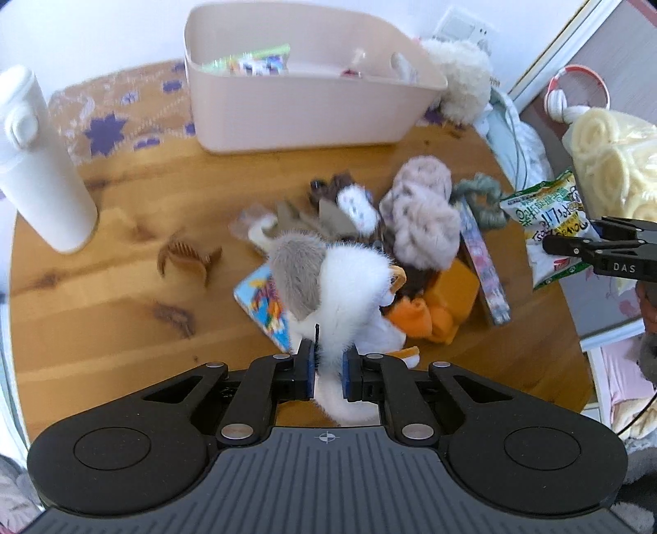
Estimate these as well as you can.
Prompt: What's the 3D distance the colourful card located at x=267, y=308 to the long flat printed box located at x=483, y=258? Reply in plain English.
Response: About 25.1 cm.

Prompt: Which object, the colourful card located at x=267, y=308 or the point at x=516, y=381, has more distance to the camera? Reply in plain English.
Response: The point at x=516, y=381, I'd say.

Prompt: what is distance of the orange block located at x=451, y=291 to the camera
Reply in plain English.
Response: Roughly 29.1 cm from the viewpoint.

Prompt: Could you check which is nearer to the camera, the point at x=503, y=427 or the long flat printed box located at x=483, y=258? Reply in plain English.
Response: It's the point at x=503, y=427.

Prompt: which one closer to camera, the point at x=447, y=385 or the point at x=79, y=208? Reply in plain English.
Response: The point at x=447, y=385 is the nearer one.

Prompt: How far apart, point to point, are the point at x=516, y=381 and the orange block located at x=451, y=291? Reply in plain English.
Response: The distance is about 17.6 cm.

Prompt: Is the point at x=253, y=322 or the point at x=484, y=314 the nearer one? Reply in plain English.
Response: Pretty sure it's the point at x=253, y=322.

